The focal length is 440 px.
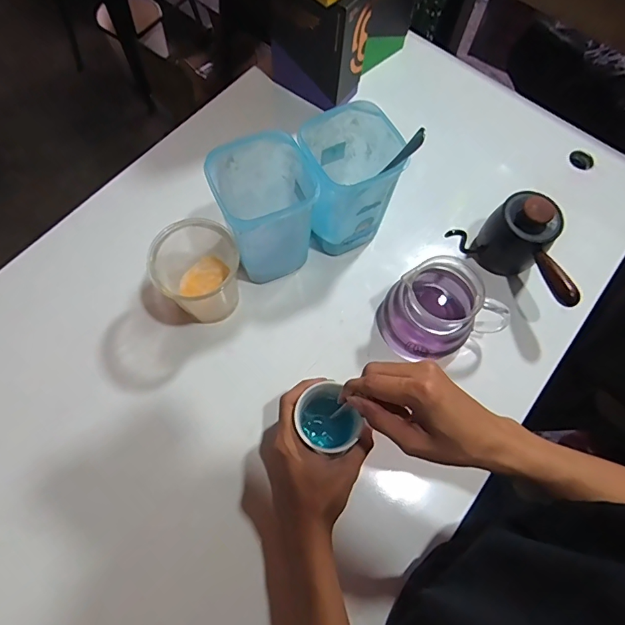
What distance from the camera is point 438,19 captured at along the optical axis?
3.492 ft

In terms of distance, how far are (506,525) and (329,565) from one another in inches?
6.14

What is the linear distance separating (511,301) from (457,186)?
1.008 feet

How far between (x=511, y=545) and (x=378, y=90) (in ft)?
2.25

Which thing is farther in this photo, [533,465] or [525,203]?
[525,203]

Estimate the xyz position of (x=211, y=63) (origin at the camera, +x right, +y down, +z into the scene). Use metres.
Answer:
(-0.350, -0.865, 1.521)

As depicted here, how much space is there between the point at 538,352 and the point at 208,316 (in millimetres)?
384

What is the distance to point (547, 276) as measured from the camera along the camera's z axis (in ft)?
1.56

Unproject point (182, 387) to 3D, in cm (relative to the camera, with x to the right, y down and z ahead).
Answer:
(-14.3, 8.3, 48.5)

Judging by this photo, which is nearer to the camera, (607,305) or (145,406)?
(145,406)

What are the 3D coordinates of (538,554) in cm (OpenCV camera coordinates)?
(15.9, 17.0, 30.8)

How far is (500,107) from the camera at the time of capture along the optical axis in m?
0.65

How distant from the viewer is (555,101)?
108.9cm

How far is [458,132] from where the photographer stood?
28.07 inches

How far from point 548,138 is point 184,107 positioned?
1126mm

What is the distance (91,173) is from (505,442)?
6.323ft

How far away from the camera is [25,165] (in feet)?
5.71

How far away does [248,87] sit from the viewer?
64.4cm

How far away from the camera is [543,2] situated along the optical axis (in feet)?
1.96

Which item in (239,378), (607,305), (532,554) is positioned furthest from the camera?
(607,305)

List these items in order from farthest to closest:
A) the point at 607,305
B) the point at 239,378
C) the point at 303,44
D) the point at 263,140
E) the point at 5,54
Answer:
the point at 5,54 > the point at 607,305 > the point at 303,44 > the point at 239,378 > the point at 263,140

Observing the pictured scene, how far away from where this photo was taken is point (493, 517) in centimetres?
40.1
